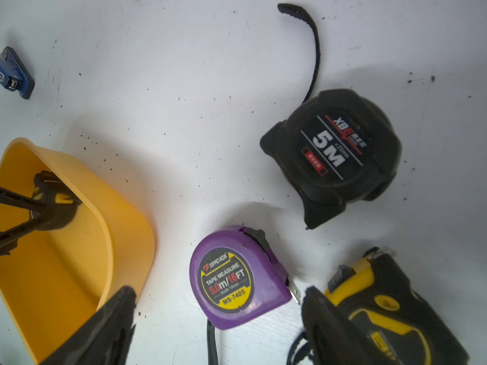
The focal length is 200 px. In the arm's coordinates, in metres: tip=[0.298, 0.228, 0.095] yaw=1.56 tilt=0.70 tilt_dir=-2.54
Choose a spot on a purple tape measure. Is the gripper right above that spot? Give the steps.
Purple tape measure: at (241, 284)
Going straight down, the gripper lands at: (249, 264)
Offset right in the picture ≈ -0.006 m
Offset up in the picture ≈ -0.014 m
Picture right, in the arm's axes = (cos(yaw), sin(yaw)) = (cos(1.56), sin(1.56)) = (0.011, 1.000)
Picture up, in the arm's axes = (-sin(yaw), cos(yaw)) = (-1.000, 0.011)
Move = offset right × picture right + offset up × picture up = -0.006 × (0.011, 1.000) + (-0.014) × (-1.000, 0.011) = (0.014, -0.006) m
Goal = tip + move = (0.298, 0.228) + (0.014, -0.006) = (0.312, 0.222) m
Distance to move = √(0.014² + (-0.006)²) = 0.015 m
Lined up (within 0.02 m)? 0.015 < 0.02, so yes
